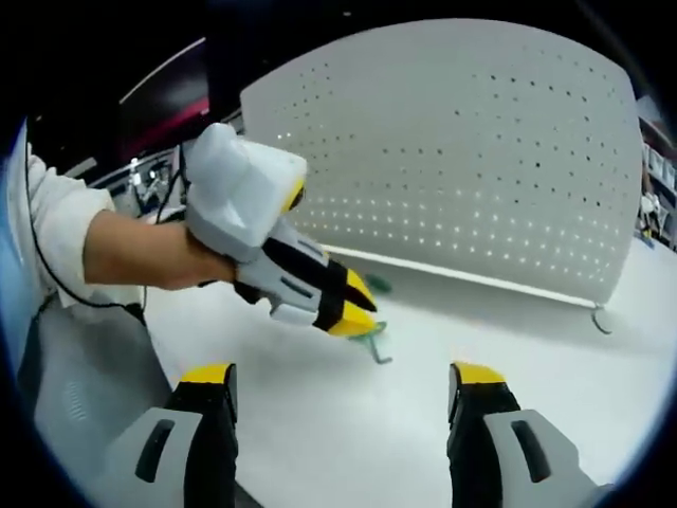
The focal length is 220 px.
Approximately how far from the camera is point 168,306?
32.6cm

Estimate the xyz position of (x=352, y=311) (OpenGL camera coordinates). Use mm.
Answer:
(9, -42, -182)

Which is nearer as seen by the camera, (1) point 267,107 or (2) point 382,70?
(2) point 382,70

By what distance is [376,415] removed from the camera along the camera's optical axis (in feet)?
0.51

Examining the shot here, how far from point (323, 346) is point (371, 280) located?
123mm

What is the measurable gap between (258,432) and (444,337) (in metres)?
0.21

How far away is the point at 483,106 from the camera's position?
6.88 inches

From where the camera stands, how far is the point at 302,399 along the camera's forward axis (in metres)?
0.18

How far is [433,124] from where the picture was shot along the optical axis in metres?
0.22

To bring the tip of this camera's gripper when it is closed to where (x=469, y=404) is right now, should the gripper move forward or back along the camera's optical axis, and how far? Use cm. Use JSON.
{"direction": "back", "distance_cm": 6.8}

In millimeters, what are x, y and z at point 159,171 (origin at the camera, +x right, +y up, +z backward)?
(-3097, 1512, -2615)

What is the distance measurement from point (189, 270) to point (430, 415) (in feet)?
0.72

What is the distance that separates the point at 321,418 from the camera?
0.16 meters

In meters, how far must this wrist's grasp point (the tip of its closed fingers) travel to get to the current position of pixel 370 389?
0.08

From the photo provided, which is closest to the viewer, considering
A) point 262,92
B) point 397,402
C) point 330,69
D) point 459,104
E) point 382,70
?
point 397,402

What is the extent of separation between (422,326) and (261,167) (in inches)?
8.84

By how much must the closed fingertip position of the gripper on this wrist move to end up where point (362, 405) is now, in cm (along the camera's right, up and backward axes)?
(0.6, -7.0, -3.8)

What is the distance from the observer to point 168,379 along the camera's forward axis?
0.19 m

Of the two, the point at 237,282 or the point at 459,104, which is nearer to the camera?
the point at 237,282

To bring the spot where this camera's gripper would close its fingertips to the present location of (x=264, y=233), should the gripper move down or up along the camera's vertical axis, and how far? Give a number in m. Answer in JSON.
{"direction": "up", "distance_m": 0.072}

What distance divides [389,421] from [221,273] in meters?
0.18

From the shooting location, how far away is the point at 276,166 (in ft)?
0.39

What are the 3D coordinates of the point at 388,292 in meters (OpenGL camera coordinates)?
(0.063, -0.043, -0.300)

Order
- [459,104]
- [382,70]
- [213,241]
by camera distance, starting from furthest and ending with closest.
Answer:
1. [382,70]
2. [459,104]
3. [213,241]

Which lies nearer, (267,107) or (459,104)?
(459,104)

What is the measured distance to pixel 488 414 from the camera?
0.05 meters

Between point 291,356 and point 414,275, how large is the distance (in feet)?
0.69
